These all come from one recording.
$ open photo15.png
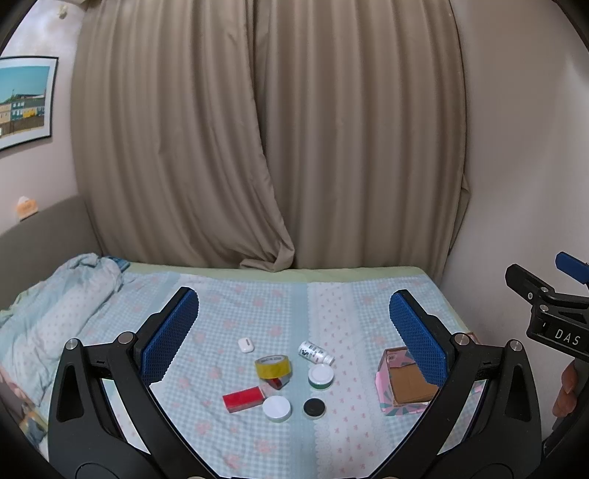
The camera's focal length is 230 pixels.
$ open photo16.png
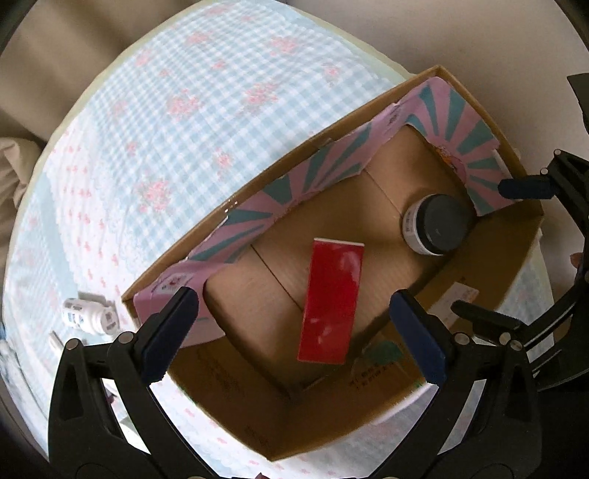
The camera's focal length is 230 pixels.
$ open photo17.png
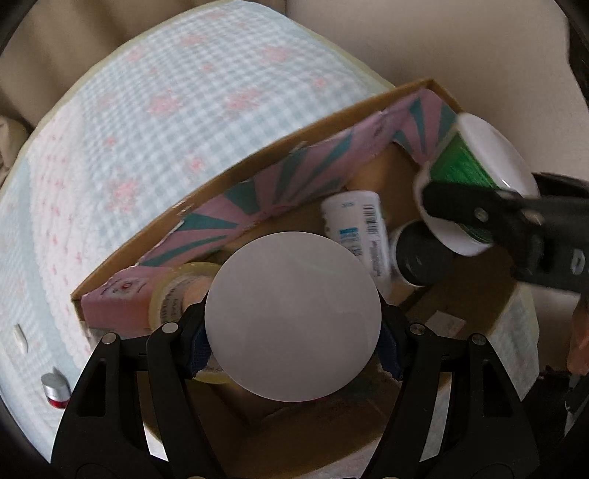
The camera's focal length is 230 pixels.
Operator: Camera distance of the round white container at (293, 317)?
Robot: Estimated at 7.4 centimeters.
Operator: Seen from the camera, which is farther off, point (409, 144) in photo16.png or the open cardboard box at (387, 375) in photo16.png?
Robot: The more distant is point (409, 144) in photo16.png.
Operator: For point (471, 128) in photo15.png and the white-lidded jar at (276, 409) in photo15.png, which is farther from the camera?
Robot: Point (471, 128) in photo15.png is deeper.
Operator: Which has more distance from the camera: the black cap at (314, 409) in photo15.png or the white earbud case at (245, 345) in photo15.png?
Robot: It would be the white earbud case.
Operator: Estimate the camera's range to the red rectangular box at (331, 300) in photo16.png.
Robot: Roughly 16.3 centimeters.
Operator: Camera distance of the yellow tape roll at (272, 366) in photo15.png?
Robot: It's about 53.2 centimeters away.
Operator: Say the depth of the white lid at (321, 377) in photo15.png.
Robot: Roughly 52.0 centimeters.
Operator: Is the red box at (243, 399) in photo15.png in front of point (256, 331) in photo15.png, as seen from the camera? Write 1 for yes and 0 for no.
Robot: 1
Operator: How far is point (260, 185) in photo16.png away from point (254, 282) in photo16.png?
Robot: roughly 10.6 centimeters
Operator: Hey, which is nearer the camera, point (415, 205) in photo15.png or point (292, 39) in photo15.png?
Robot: Point (292, 39) in photo15.png is closest.
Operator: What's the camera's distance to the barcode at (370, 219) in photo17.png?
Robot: I'd say 15.1 centimeters.
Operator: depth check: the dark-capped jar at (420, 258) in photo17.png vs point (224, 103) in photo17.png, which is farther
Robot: Point (224, 103) in photo17.png is further.
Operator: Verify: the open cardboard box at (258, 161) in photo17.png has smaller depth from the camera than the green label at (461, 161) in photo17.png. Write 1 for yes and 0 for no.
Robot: 0
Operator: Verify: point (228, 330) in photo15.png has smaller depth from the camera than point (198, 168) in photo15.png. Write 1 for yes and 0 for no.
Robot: 1
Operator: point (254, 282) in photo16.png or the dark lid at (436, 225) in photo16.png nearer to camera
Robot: It's the dark lid at (436, 225) in photo16.png.
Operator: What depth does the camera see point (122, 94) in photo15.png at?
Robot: Somewhere near 67.5 centimeters.
